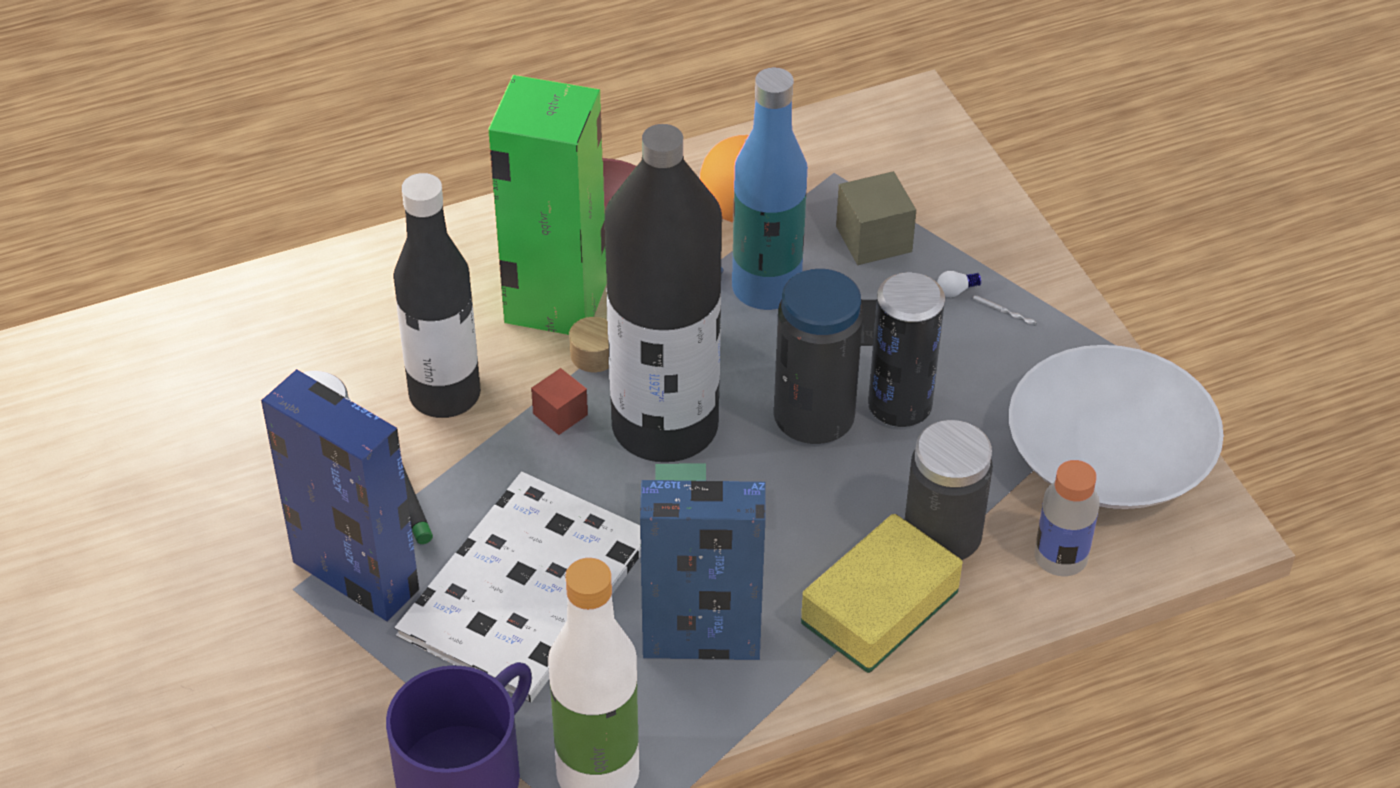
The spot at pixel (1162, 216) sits ten feet from the camera.
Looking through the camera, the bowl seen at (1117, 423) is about six feet away.
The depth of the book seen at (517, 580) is six feet.
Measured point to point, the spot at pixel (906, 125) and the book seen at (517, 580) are two feet apart.
